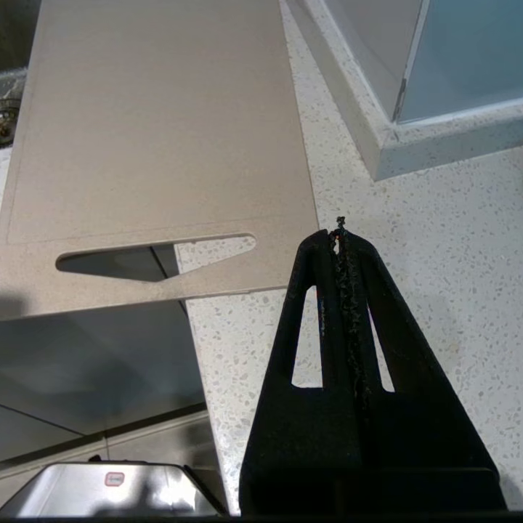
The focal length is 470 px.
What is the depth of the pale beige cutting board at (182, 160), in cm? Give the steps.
Physical size ≈ 24.7 cm
Edge pixels: (11, 160), (307, 160)
Size in the image = 307 - 11 = 296 px
Distance from the camera = focal length × physical size / size in the image = 470 × 24.7 / 296 = 39.2 cm
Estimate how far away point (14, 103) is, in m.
0.71
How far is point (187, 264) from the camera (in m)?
0.34
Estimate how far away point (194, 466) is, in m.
1.07
